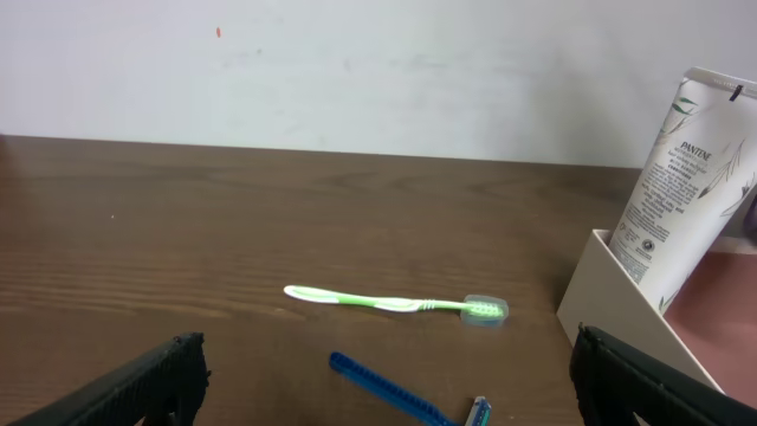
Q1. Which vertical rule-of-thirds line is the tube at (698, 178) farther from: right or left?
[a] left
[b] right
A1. a

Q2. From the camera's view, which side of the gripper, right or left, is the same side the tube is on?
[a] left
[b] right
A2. b

